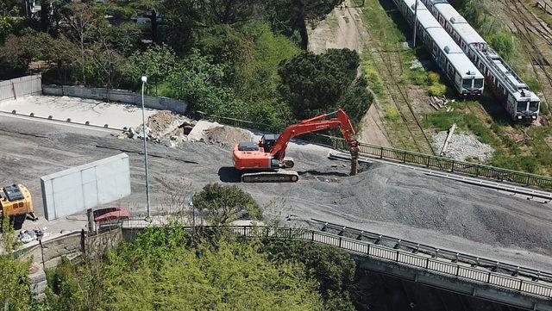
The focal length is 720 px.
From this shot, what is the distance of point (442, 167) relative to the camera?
4859 centimetres

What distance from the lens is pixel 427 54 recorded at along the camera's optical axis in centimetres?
7900

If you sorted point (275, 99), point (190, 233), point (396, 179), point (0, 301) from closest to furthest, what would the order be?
point (0, 301) → point (190, 233) → point (396, 179) → point (275, 99)

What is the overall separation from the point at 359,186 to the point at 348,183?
3.35 ft

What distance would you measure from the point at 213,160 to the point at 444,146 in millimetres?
22139

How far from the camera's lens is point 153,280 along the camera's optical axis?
3253cm

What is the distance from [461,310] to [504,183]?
8.97m

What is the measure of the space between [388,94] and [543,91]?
15.4 meters

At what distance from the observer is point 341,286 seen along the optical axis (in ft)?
123

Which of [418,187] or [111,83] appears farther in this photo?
[111,83]

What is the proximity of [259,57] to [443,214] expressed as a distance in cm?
2953

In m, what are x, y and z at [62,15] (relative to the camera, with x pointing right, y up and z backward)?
(-18.64, 12.20, -63.12)

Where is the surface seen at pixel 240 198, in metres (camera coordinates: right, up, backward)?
(-2.05, -2.48, -41.50)

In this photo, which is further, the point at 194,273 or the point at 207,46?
the point at 207,46

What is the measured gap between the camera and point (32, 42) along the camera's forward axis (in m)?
60.9

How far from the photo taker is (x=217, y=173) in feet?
156

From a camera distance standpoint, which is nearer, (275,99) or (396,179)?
(396,179)

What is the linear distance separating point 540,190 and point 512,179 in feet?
6.40

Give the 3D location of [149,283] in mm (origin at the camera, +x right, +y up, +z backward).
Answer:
(-5555, -5650, -31781)

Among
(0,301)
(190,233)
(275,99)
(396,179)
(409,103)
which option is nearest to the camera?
(0,301)

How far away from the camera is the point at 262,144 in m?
47.8

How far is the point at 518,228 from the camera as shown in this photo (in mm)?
40500

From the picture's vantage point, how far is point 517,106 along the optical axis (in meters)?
63.9
